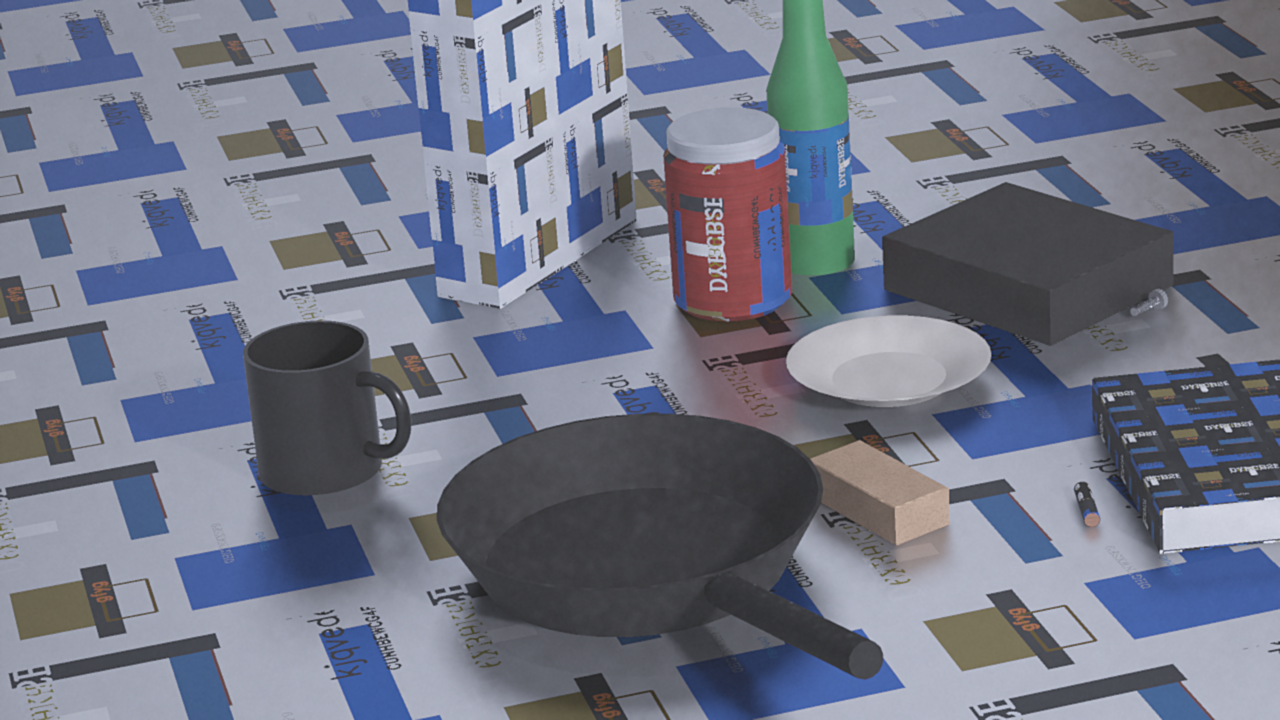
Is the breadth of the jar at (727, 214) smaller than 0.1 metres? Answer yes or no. yes
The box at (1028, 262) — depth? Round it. Roughly 2.3 metres from the viewpoint.
